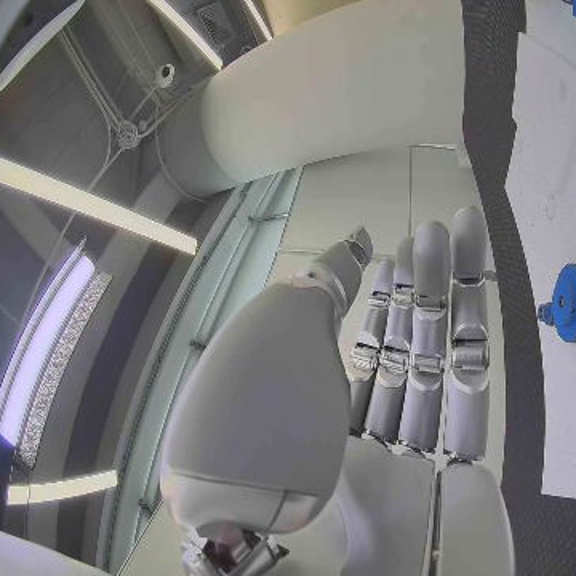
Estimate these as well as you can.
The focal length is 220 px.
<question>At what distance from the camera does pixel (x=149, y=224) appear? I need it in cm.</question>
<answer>120.8 cm</answer>
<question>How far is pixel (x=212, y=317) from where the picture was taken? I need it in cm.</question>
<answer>172.7 cm</answer>
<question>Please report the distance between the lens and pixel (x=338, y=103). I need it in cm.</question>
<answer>103.8 cm</answer>
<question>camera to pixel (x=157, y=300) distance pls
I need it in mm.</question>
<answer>1557 mm</answer>
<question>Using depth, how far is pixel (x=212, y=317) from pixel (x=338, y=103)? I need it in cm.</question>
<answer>150.5 cm</answer>
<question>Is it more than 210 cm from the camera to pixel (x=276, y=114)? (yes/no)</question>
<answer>no</answer>
